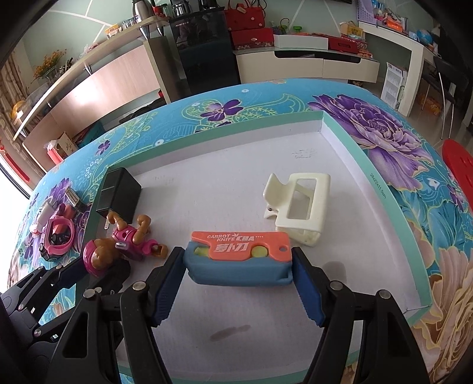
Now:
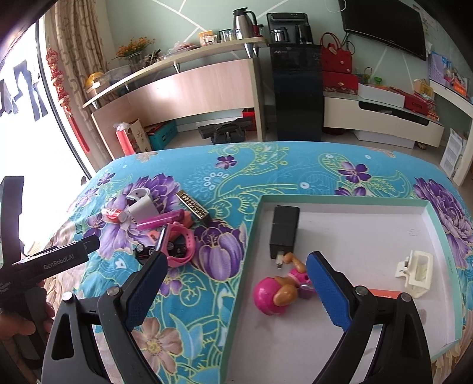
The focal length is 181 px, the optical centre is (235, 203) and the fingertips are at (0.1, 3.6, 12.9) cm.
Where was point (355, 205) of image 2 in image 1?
[206, 142]
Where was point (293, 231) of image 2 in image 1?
[113, 192]
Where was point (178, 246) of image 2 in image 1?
[60, 236]
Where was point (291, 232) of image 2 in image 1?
[112, 193]
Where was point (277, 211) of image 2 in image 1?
[107, 178]
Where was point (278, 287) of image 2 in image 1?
[94, 250]
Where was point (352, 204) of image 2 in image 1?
[202, 142]
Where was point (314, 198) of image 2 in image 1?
[151, 152]
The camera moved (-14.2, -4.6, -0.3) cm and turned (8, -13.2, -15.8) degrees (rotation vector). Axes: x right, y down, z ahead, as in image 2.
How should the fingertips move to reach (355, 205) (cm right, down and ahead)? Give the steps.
Match in image 1: (206, 142)
Lens distortion: too large to triangulate
Estimated depth ≈ 21.5 cm
Right of the camera ≈ 16.8 cm
Down from the camera ≈ 0.4 cm
Offset = (right, down, depth) - fingertips = (16.8, 0.4, 21.5) - (0.1, 3.6, 12.9) = (16.7, -3.2, 8.6) cm
Between the fingers? no
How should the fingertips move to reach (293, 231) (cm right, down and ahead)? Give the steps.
Match in image 1: (113, 192)
Lens distortion: too large to triangulate
Estimated depth ≈ 18.2 cm
Right of the camera ≈ 6.0 cm
Down from the camera ≈ 3.0 cm
Offset = (right, down, depth) - fingertips = (6.0, 3.0, 18.2) - (0.1, 3.6, 12.9) = (5.9, -0.6, 5.3) cm
Between the fingers? no
